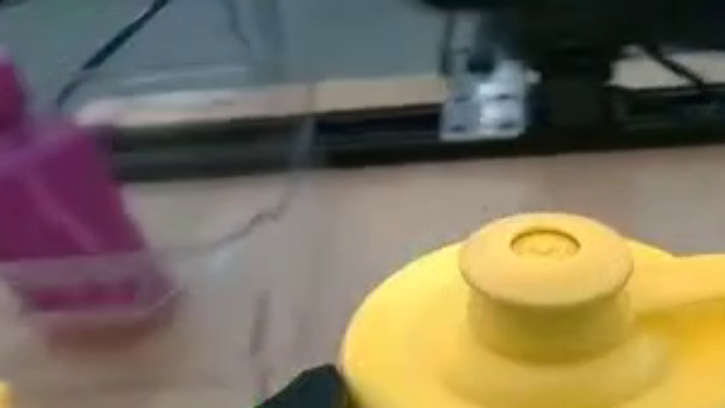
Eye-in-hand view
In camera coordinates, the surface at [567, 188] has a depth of 503 millimetres.
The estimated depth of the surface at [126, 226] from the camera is 435 millimetres.
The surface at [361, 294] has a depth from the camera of 448 millimetres.
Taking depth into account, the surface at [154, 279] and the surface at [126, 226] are 33 millimetres apart.
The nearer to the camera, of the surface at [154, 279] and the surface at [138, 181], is the surface at [154, 279].
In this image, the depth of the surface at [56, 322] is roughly 435 millimetres.
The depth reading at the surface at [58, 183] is 395 millimetres.
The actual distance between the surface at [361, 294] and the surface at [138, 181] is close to 239 millimetres.
